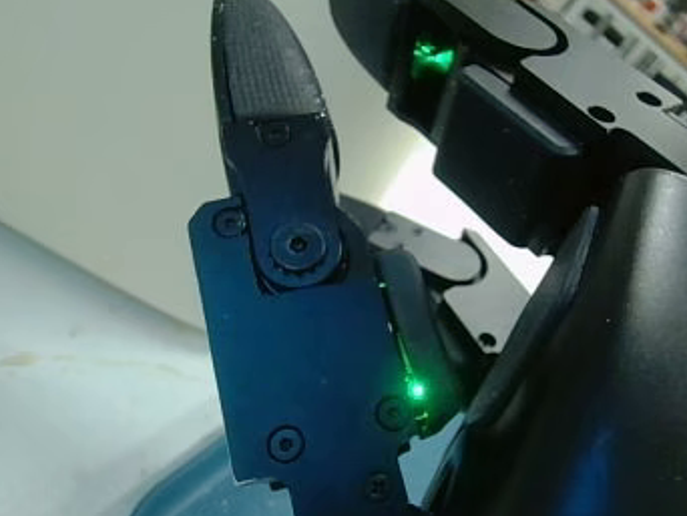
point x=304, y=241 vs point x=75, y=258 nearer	point x=304, y=241
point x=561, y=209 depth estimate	9 cm
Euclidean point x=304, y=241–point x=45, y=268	20 cm
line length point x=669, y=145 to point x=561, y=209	2 cm
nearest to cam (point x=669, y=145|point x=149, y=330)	point x=669, y=145
